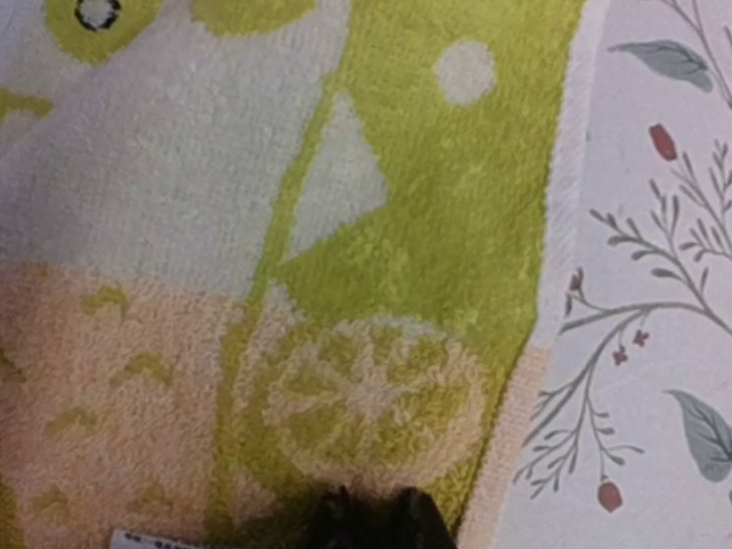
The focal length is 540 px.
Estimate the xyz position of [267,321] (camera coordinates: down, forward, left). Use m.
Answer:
(0.008, 0.087, 0.016)

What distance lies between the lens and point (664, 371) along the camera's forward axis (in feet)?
0.362

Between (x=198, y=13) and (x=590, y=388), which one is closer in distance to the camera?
(x=198, y=13)

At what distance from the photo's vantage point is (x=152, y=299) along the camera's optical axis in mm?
82

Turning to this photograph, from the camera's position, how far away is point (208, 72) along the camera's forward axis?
3.21 inches

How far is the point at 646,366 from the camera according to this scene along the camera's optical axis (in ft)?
0.361

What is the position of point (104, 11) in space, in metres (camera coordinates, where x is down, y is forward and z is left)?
(-0.050, 0.089, 0.052)

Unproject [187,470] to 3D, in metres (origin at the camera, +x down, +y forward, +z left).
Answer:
(0.033, 0.083, 0.029)

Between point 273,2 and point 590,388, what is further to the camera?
point 590,388

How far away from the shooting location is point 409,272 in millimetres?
91

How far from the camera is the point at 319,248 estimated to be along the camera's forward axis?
89 millimetres

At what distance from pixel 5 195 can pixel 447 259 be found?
7.5 cm

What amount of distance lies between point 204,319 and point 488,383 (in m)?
0.049

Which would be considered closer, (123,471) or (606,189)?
(123,471)

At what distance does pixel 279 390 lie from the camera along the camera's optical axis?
0.285 ft

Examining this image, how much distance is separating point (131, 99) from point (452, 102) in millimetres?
56

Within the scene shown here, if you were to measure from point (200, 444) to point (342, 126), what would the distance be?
58mm

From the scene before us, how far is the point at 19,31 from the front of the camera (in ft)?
0.292

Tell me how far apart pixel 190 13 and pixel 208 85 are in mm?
16

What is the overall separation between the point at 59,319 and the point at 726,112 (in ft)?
0.509

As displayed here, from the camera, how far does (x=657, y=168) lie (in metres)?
0.113
